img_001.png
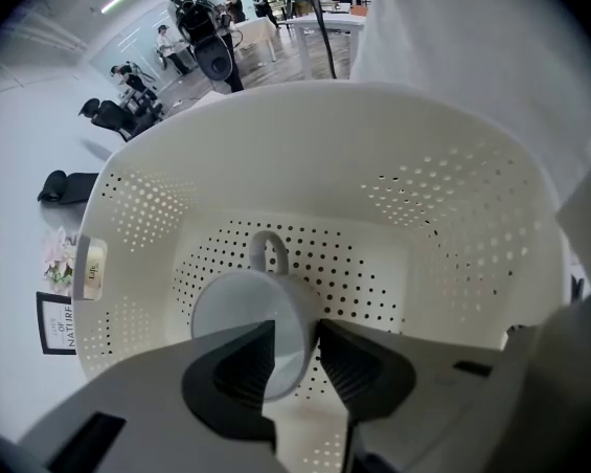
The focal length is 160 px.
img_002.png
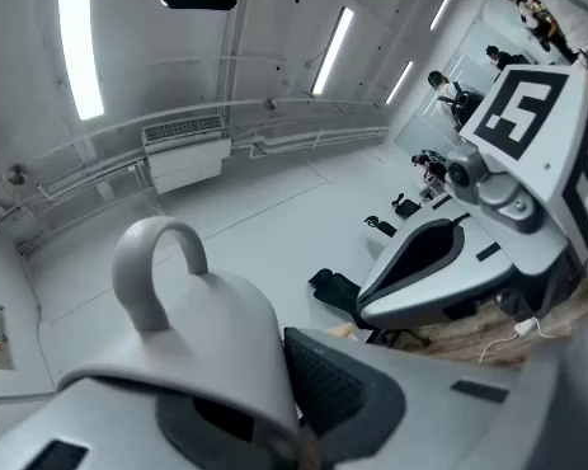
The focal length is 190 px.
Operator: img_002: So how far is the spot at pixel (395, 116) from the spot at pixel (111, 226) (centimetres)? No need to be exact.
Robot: 668 cm
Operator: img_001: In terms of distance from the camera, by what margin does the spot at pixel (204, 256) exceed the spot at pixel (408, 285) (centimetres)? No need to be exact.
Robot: 5 cm
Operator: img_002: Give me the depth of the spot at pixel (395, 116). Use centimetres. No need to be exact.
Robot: 472 cm
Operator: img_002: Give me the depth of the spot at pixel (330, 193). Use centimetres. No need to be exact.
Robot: 306 cm
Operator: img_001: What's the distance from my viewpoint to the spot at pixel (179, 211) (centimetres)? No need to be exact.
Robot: 20 cm
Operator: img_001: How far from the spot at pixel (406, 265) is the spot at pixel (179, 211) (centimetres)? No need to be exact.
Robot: 31 cm
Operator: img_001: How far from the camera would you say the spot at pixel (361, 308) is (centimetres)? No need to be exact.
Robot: 16 cm
